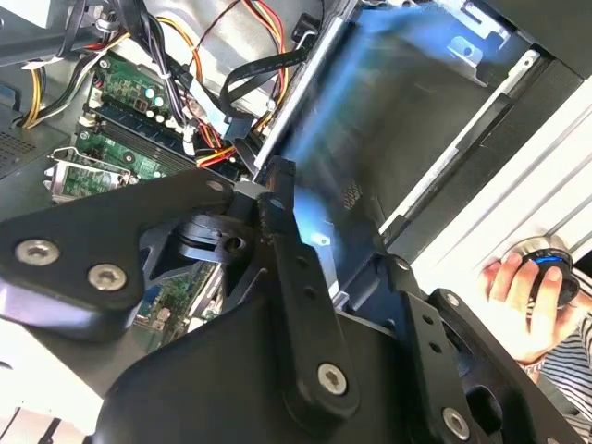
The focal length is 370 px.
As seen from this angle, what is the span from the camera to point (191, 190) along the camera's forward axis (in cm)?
10.1

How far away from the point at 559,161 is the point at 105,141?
0.441 meters

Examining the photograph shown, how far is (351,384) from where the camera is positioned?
0.208 feet

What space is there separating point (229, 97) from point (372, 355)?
0.255m

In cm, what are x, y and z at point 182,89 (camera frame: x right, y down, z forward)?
(-8.3, -9.8, 27.4)

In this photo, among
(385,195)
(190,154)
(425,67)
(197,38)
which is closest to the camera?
(425,67)

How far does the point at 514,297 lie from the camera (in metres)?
0.381

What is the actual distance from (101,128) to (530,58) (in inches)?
12.76

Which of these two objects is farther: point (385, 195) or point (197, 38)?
point (197, 38)

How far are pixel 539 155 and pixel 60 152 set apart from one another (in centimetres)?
45.4

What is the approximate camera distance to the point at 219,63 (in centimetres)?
32.1

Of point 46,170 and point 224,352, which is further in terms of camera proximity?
point 46,170

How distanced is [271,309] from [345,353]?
19 mm

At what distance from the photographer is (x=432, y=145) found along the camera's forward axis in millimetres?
187

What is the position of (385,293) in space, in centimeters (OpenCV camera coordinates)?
(2.7, 2.2, 10.8)

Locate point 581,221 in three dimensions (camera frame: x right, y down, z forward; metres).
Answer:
(0.313, 0.001, 0.396)

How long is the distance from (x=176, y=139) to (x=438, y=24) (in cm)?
23.5

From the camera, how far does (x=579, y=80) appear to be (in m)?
0.157

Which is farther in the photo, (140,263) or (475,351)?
(475,351)

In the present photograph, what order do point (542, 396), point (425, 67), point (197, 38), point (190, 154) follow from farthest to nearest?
point (197, 38) > point (190, 154) > point (425, 67) > point (542, 396)

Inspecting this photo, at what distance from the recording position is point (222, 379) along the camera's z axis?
6.1cm

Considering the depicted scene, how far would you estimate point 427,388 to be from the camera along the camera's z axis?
0.228 feet

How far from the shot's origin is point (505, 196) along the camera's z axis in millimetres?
383
